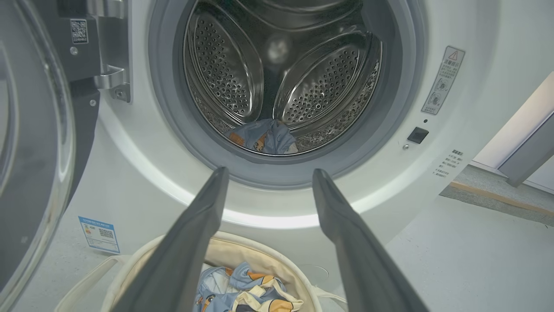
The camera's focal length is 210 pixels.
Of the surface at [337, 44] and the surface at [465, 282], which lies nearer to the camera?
surface at [337, 44]

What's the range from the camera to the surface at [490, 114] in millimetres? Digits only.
254

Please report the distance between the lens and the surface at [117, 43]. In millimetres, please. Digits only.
233

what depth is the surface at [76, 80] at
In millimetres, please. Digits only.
204

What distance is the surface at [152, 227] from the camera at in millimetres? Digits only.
414

